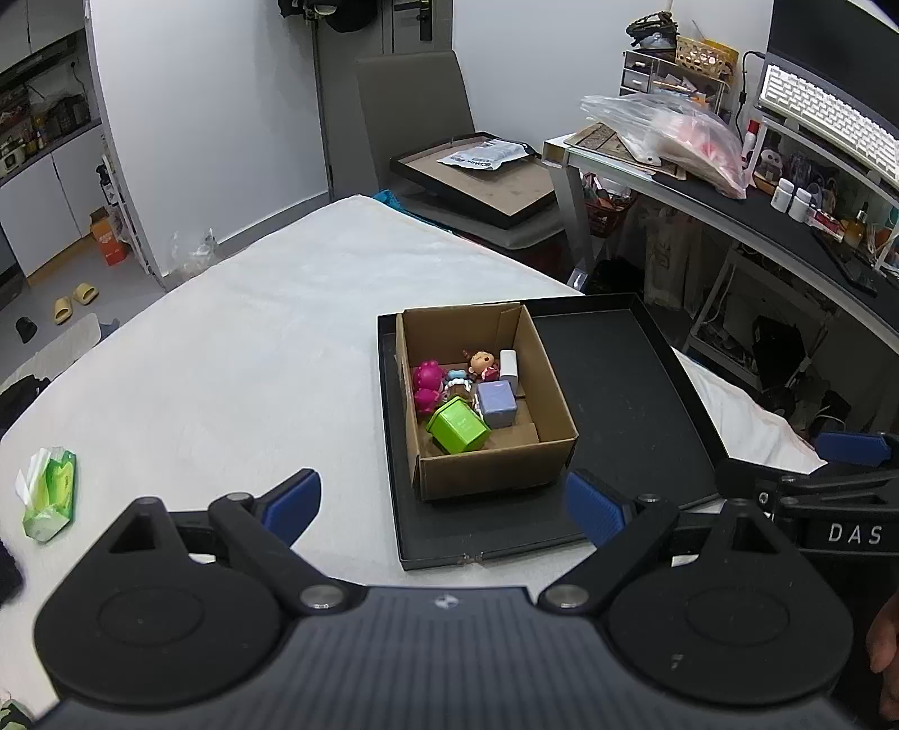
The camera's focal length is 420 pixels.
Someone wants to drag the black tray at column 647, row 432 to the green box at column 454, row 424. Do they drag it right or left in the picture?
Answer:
left
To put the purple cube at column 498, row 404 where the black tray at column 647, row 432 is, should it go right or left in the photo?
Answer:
right
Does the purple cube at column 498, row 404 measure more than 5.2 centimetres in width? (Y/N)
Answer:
N
